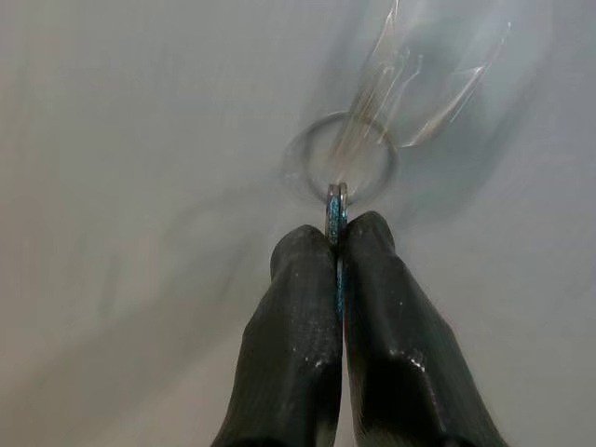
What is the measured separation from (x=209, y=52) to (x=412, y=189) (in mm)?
86

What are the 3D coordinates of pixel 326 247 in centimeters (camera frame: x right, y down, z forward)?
(0.7, 0.7, 8.8)

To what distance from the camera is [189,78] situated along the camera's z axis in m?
0.14

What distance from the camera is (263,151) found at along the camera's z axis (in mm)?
127

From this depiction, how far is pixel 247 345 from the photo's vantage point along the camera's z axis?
6.2 cm

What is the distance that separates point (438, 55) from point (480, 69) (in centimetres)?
1.2

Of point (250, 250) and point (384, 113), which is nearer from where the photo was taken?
point (384, 113)

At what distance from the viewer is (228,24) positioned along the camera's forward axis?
0.427 ft

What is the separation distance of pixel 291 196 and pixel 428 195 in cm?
4.3

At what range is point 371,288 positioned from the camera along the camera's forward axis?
0.223 feet

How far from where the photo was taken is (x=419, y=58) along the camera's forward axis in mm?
103

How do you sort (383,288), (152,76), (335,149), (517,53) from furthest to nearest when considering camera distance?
1. (152,76)
2. (335,149)
3. (517,53)
4. (383,288)

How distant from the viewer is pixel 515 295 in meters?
0.11

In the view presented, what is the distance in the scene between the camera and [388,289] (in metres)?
0.07

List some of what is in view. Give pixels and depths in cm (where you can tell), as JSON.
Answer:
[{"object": "blurred hook", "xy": [390, 154], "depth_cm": 11.3}, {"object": "key ring", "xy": [336, 213]}]

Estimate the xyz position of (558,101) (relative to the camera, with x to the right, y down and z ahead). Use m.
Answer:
(0.066, -0.029, 0.093)

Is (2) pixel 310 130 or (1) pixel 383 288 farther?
(2) pixel 310 130

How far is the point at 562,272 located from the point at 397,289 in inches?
2.58
